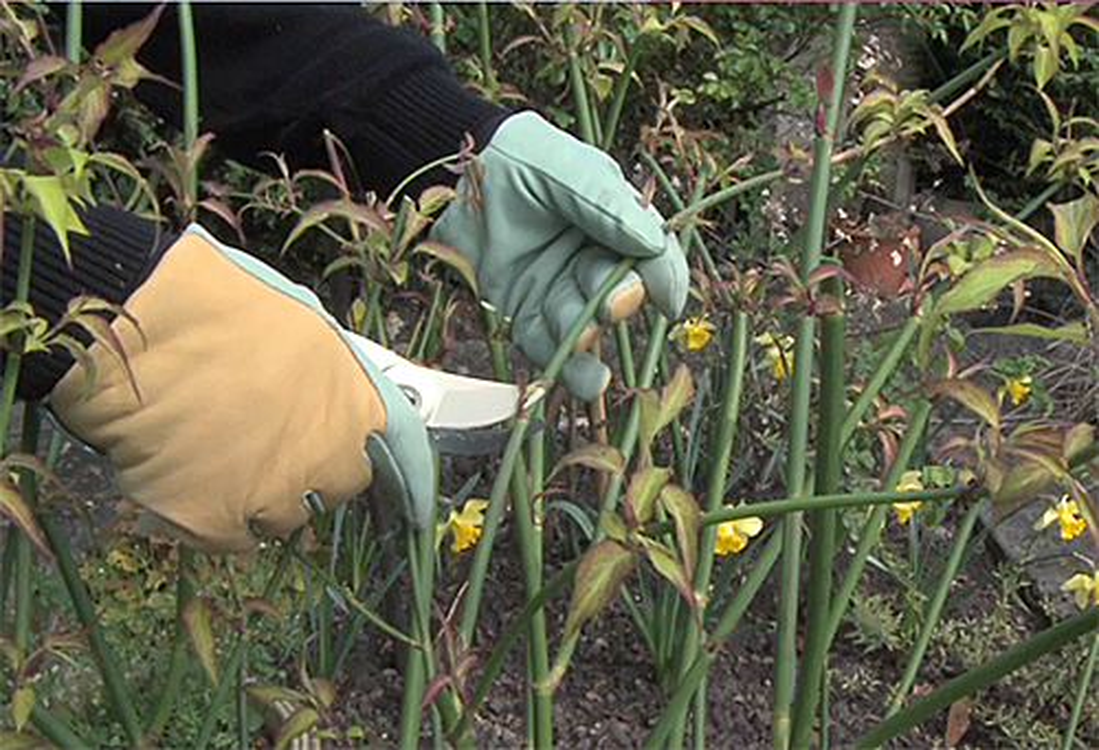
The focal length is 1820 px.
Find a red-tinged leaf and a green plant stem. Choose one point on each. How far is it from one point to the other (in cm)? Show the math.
Red-tinged leaf: pixel (341, 214), depth: about 72.0 cm
Green plant stem: pixel (805, 399), depth: about 72.6 cm
Offset in the image plane: about 19.8 cm
Depth offset = 72.6 - 72.0 = 0.6 cm
Total distance = sqrt(offset in the image plane^2 + depth offset^2) = sqrt(19.8^2 + 0.6^2) = 19.8 cm
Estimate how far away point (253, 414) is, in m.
0.677
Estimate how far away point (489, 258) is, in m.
0.862
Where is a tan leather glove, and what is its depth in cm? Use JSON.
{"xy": [240, 403], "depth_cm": 67.6}
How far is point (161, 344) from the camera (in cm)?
67.5
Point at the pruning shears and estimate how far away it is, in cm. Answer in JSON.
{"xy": [453, 403], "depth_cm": 77.8}
